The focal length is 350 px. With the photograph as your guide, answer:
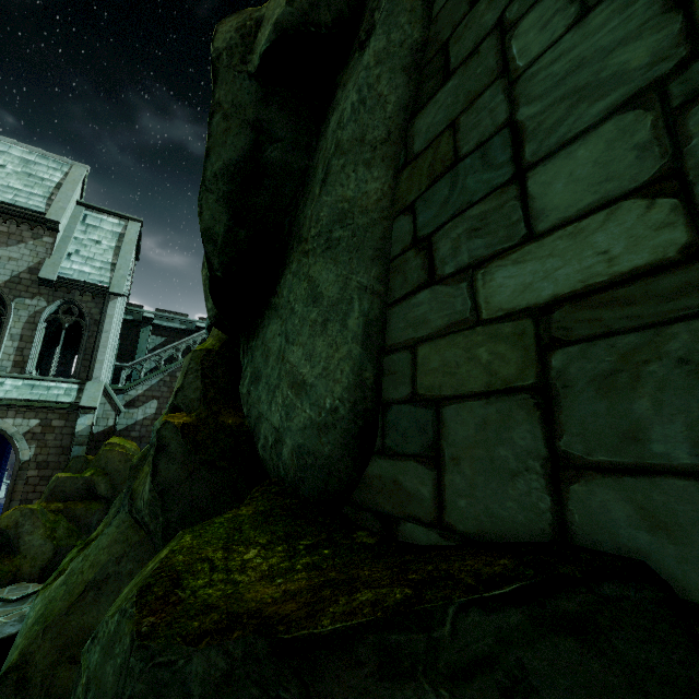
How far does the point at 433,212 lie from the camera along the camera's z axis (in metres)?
2.85

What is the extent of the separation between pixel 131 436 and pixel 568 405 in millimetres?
23058

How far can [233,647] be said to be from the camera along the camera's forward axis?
1583 mm

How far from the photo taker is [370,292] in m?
3.31

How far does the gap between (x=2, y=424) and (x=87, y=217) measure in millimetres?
13108

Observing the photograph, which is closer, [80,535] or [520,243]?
[520,243]

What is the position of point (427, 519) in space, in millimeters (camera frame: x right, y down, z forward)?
(531, 1155, 2377)

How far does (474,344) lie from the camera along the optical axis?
2277mm

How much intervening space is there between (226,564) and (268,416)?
192cm

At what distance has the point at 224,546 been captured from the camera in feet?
8.45

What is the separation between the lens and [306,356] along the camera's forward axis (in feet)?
12.4

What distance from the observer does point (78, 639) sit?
235 inches

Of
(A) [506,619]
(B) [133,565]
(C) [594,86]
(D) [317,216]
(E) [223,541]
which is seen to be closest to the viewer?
(A) [506,619]

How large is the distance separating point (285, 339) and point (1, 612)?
12.6 meters

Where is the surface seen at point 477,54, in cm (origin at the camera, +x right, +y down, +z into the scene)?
(99, -228, 270)

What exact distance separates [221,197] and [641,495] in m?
5.21

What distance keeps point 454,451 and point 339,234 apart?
258 centimetres

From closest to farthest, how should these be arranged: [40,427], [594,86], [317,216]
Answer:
[594,86], [317,216], [40,427]

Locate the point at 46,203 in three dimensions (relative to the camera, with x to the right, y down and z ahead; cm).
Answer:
(-1677, -807, 1934)

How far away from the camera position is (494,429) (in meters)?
2.06

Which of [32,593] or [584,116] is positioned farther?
[32,593]

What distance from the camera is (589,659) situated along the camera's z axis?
129 centimetres

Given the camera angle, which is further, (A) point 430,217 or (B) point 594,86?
(A) point 430,217
